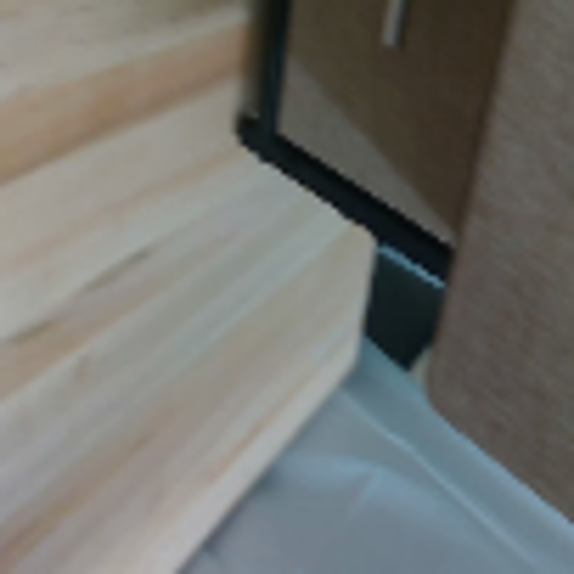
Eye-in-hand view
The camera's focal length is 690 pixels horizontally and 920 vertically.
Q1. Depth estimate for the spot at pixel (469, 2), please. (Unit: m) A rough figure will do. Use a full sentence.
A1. From where the picture was taken, the spot at pixel (469, 2) is about 0.40 meters away.

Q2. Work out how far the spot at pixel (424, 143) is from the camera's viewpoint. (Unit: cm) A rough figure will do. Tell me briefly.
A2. The depth of the spot at pixel (424, 143) is 43 centimeters.

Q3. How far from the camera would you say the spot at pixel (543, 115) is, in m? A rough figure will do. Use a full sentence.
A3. The spot at pixel (543, 115) is at a depth of 0.28 meters.

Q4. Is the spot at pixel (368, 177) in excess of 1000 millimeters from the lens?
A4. nope

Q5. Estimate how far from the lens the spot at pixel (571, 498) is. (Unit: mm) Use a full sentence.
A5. The spot at pixel (571, 498) is at a depth of 314 millimeters.

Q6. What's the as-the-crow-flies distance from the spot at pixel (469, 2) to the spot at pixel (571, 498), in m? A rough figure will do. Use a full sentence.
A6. distance from the spot at pixel (469, 2) to the spot at pixel (571, 498) is roughly 0.21 meters

